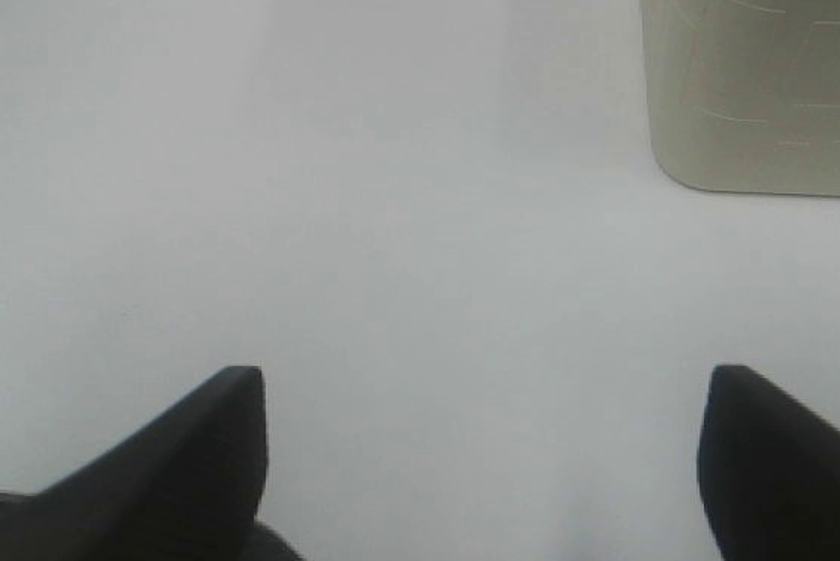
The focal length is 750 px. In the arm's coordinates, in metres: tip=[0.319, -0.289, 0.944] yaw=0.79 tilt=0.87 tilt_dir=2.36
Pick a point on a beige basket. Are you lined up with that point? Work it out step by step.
Beige basket: pixel (801, 38)
Where the gripper would land if lowered vertically: (468, 559)
Gap right in the image ≈ 0.135 m
Gap up in the image ≈ 0.187 m
Image right, in the arm's axes = (cos(yaw), sin(yaw)) = (cos(0.79), sin(0.79)) = (0.704, 0.710)
Image up, in the arm's axes = (-sin(yaw), cos(yaw)) = (-0.710, 0.704)
Move = gap right × image right + gap up × image up = 0.135 × (0.704, 0.710) + 0.187 × (-0.710, 0.704) = (-0.038, 0.227) m
Target = tip + move = (0.319, -0.289) + (-0.038, 0.227) = (0.281, -0.062) m
Distance to move = √((-0.038)² + 0.227²) = 0.230 m
Lined up (within 0.02 m)? 0.230 ≥ 0.02, so no
